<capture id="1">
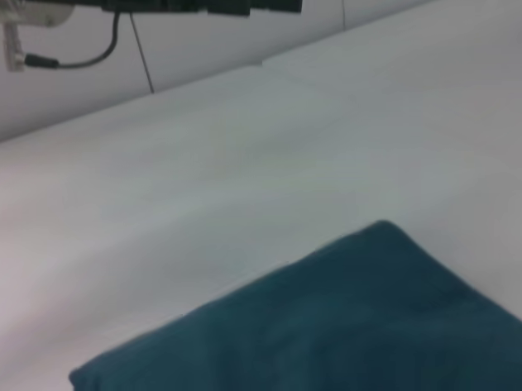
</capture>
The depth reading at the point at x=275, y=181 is 51.1 cm.
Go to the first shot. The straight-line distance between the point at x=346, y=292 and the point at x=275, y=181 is 18.7 cm.
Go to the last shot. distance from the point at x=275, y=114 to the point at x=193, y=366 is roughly 42.2 cm
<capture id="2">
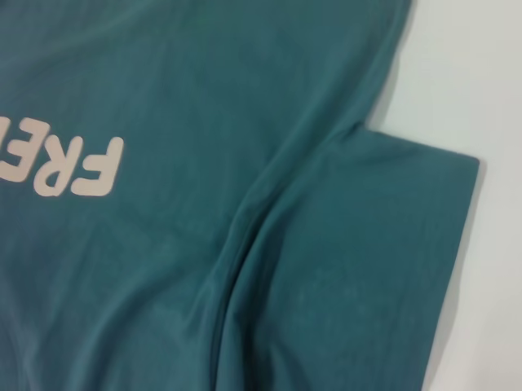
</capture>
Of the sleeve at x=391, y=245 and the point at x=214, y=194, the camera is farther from the point at x=214, y=194.
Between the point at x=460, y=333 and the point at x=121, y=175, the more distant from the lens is the point at x=121, y=175.
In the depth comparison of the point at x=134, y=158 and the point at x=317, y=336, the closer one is the point at x=317, y=336.
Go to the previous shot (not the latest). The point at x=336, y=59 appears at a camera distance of 81.2 cm.
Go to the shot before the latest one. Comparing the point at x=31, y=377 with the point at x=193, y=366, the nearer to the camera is the point at x=193, y=366.
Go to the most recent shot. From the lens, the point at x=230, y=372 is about 28.3 cm away.
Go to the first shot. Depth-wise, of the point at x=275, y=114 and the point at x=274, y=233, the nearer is the point at x=274, y=233.
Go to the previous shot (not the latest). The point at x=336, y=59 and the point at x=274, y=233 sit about 46.8 cm from each other.
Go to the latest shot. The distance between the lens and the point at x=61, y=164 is 38.0 cm.
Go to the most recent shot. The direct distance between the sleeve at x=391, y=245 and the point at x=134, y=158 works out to 19.3 cm.
